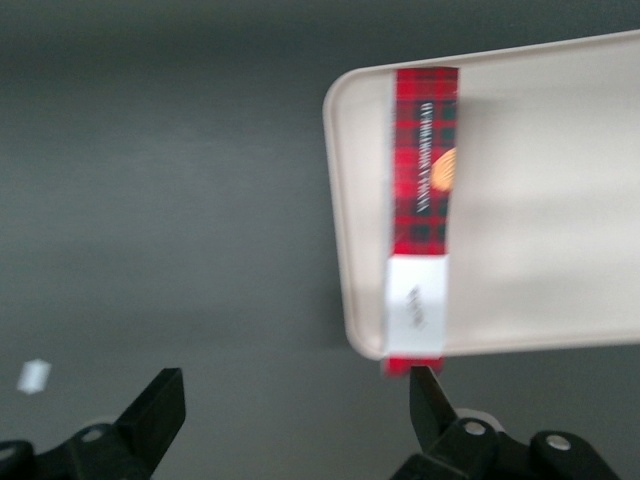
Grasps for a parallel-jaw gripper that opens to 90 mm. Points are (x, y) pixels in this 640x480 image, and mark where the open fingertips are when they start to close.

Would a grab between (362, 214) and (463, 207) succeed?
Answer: Yes

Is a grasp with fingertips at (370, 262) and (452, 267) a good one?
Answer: Yes

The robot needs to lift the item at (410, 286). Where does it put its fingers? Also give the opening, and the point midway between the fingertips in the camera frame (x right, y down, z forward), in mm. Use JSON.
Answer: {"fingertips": [[370, 229], [454, 230]], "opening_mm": 61, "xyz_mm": [65, -11, 282]}

